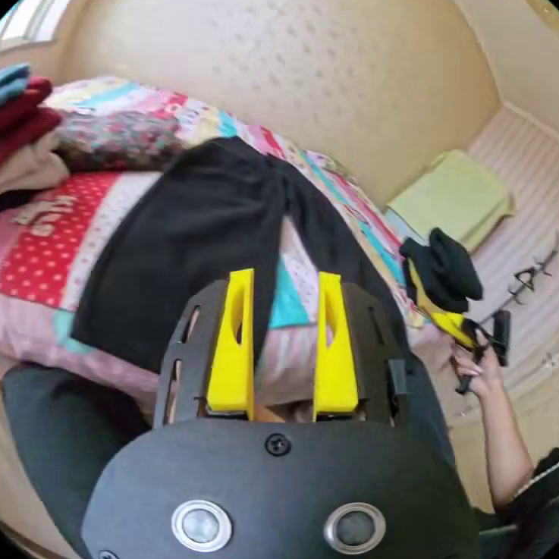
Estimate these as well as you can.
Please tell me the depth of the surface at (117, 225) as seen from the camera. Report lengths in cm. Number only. 27.6
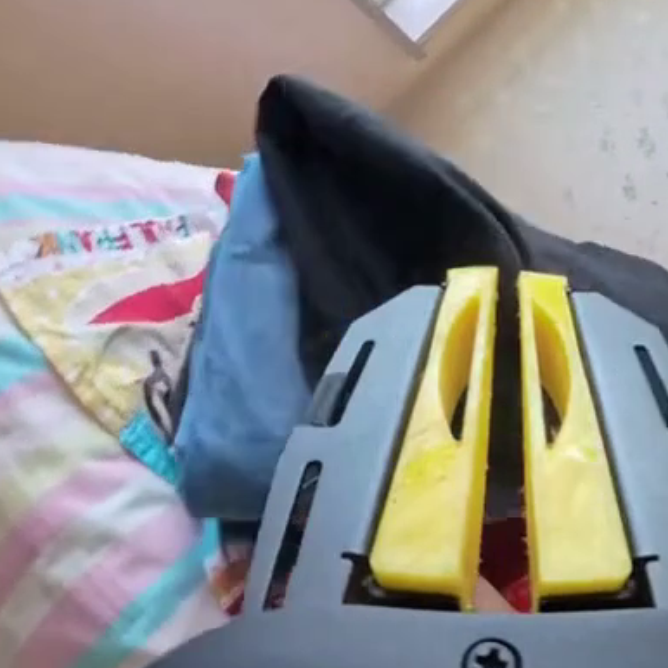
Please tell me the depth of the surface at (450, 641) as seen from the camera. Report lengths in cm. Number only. 5.1
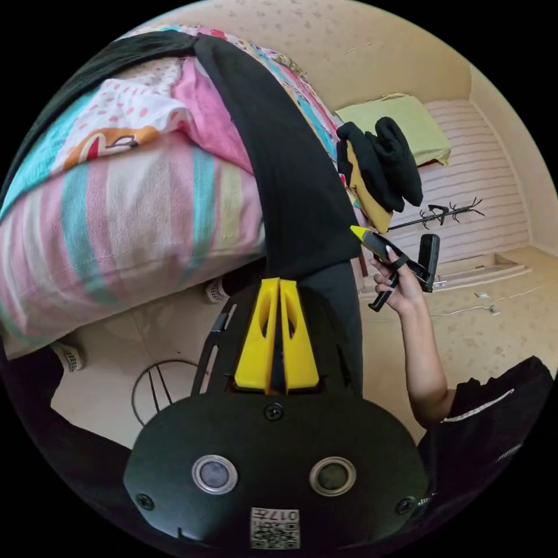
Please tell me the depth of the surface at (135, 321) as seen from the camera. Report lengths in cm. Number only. 55.6
